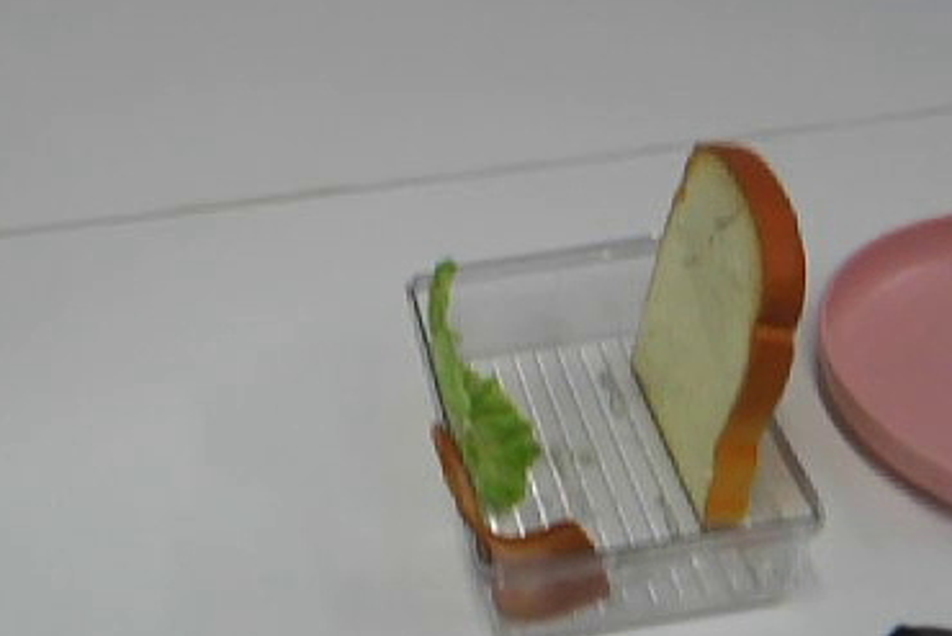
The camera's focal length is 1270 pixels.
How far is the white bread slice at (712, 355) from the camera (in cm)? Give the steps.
Real size ≈ 14.5 cm
Opposite edges: (682, 483), (760, 157)
Size in the image = √((760 − 682)² + (483 − 157)²) = 335 px
Distance from the camera = focal length × real size / size in the image = 1270 × 14.5 / 335 = 55.0 cm
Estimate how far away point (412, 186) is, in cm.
75.8
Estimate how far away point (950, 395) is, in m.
0.590
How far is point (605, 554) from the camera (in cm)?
47.1
